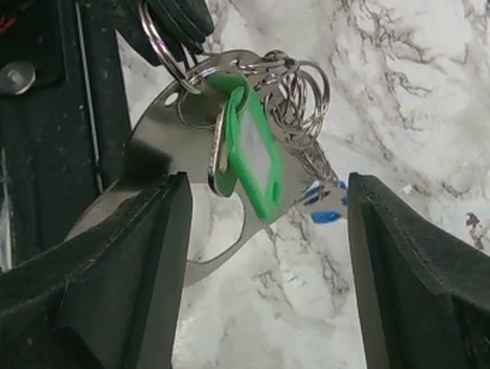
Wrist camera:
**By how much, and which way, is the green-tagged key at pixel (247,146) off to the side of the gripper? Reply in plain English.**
Maybe 4 millimeters left.

